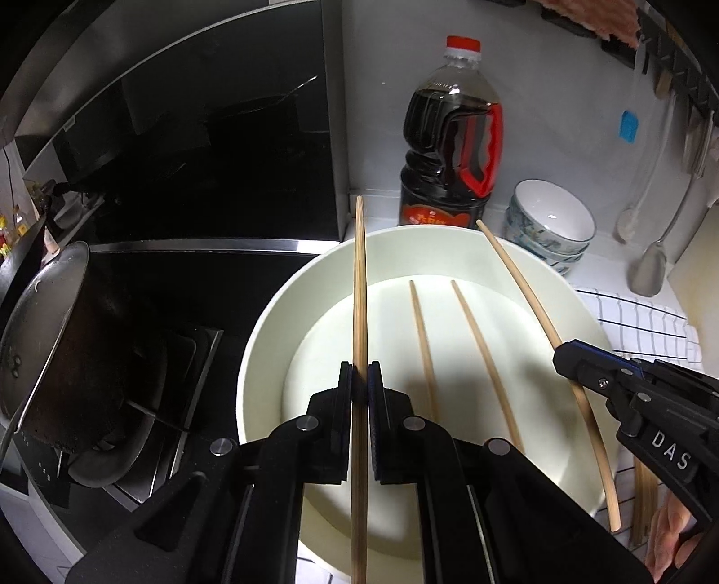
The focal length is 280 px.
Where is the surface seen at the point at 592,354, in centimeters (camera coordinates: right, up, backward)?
(11.8, -2.8, -10.1)

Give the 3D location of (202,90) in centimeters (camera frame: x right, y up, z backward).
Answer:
(-16.5, 22.0, -19.1)

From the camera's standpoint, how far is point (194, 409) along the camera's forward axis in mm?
217

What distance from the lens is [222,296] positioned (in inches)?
12.05

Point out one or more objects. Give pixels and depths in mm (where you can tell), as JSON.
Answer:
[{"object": "dark sauce bottle", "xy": [450, 148], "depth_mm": 212}, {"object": "wooden chopstick", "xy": [360, 279], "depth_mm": 155}, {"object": "pot", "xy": [59, 351]}, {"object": "wide white dish", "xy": [263, 342], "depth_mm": 182}]

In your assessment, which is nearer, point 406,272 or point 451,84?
point 451,84

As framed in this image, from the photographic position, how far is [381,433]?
7.6 centimetres

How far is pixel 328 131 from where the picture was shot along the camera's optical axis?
232mm

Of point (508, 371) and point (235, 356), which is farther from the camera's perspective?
point (235, 356)

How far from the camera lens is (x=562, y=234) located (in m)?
0.234

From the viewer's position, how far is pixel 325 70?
18.1cm

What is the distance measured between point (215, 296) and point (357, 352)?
0.250 m

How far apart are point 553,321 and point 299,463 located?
0.261m

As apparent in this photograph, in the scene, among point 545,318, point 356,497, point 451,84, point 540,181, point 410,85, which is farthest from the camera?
point 540,181

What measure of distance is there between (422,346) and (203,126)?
1.071 ft

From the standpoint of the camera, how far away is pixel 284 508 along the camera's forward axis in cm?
4.5

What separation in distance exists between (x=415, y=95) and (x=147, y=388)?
0.351 m

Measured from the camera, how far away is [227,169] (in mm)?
272
